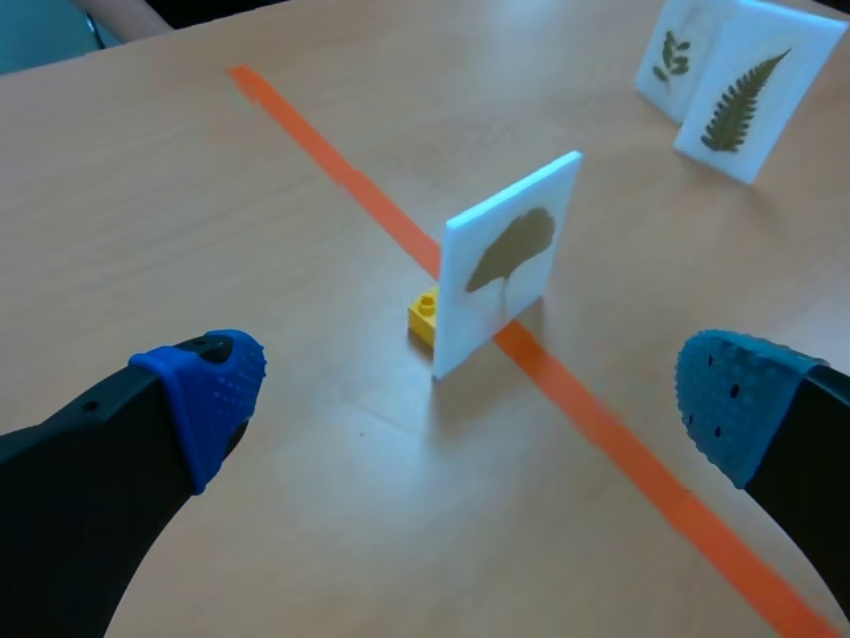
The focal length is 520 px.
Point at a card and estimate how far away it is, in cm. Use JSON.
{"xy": [511, 263], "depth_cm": 25.4}
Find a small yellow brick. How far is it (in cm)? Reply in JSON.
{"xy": [425, 319], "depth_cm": 27.4}
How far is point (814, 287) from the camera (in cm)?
32.2
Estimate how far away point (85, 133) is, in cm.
38.8
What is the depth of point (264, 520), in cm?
23.3
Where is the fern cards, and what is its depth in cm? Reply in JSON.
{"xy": [741, 100], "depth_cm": 35.5}
